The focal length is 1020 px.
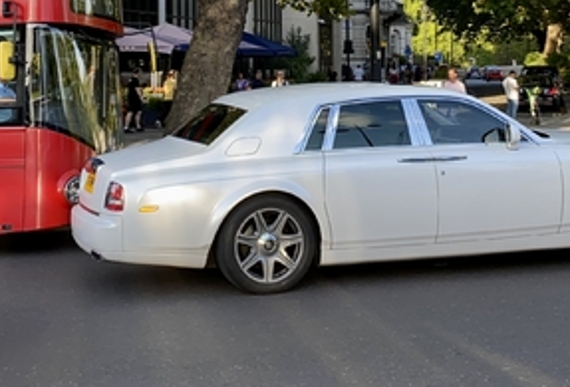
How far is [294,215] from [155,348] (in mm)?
1781

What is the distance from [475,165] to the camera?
794cm

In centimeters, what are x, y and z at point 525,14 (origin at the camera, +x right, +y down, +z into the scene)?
(921, -684, 3819)

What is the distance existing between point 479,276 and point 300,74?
29972mm

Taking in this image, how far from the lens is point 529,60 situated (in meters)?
51.7

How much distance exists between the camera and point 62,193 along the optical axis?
1028cm

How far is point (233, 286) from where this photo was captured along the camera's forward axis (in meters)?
8.04

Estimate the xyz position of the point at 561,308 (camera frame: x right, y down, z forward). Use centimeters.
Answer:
(191, 80, 700)

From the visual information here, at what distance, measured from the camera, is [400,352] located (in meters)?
6.07

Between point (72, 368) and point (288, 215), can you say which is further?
point (288, 215)

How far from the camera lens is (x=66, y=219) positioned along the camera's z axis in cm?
1034

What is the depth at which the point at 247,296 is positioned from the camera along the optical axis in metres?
7.70

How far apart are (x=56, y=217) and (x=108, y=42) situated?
2.31m

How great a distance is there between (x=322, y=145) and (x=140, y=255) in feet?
5.21

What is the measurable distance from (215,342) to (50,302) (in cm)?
197

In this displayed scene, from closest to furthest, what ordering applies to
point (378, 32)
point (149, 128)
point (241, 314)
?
point (241, 314), point (378, 32), point (149, 128)

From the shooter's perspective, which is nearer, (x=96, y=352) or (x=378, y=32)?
(x=96, y=352)

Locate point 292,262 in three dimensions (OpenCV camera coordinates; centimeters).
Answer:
(7, 52, 780)

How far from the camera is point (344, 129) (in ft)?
26.1

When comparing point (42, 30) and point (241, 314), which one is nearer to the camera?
point (241, 314)

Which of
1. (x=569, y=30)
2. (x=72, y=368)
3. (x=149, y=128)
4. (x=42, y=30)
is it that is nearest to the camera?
(x=72, y=368)

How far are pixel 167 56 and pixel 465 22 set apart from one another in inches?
684

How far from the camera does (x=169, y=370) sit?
19.4ft
